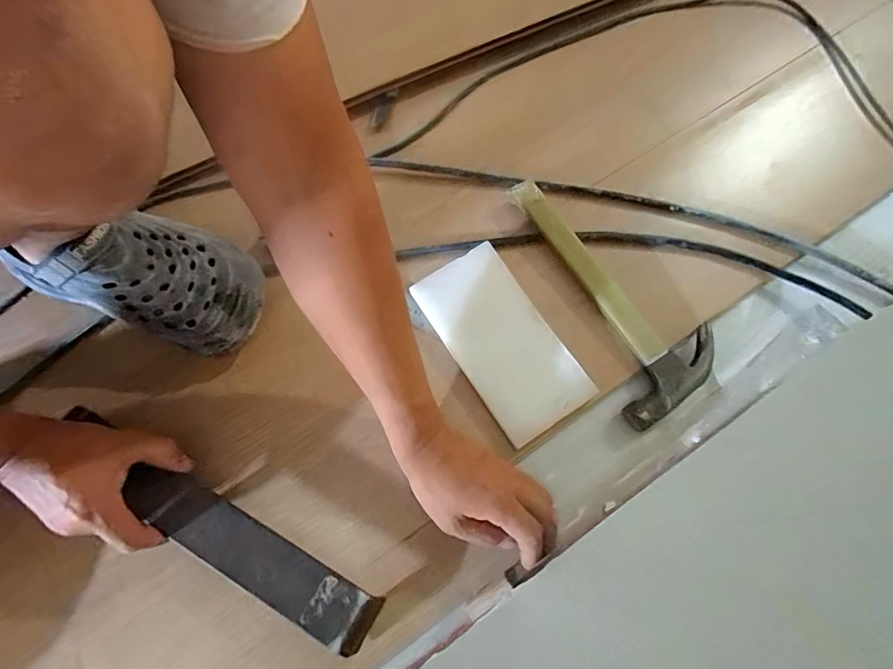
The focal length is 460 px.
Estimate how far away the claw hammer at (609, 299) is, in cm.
49.9
